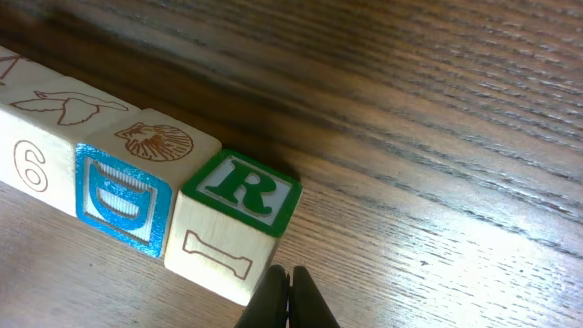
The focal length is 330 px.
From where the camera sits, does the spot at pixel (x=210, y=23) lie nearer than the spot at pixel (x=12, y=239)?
yes
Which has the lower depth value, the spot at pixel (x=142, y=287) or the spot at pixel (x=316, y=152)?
the spot at pixel (x=316, y=152)
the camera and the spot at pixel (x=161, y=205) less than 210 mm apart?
yes
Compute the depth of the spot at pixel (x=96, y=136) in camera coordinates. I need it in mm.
88 mm
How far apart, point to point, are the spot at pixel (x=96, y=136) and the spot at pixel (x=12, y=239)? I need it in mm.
133 mm
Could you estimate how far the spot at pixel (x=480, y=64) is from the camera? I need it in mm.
80 mm
